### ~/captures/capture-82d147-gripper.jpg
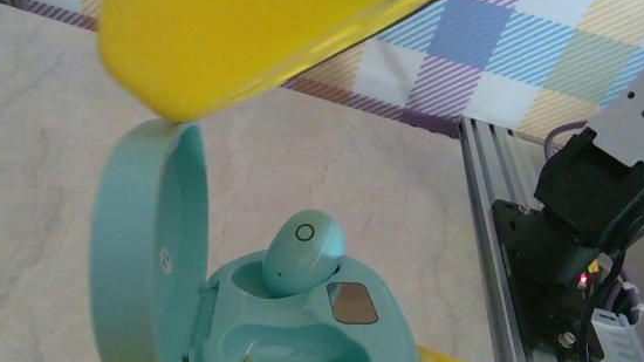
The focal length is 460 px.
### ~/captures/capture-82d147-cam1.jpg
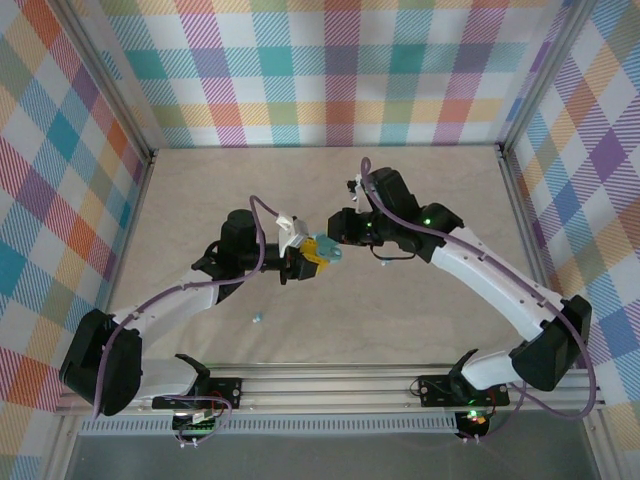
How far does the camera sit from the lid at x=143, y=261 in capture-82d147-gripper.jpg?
58 mm
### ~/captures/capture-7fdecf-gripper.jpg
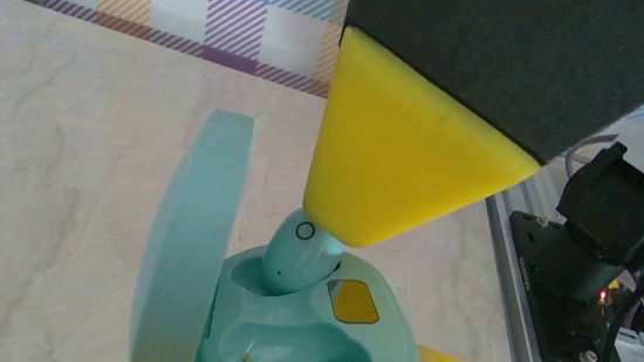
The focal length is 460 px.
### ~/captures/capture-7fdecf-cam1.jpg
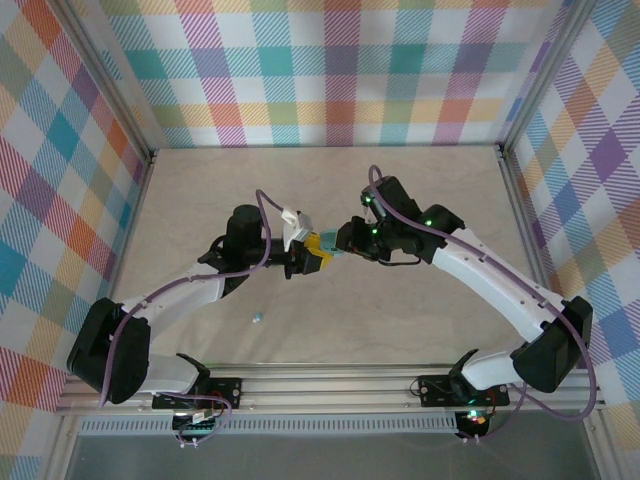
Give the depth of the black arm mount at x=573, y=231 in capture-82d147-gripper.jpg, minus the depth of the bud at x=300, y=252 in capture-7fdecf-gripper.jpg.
306 mm
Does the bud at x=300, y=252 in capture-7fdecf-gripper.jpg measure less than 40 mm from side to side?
Yes
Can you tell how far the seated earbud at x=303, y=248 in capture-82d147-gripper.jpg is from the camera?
93 mm
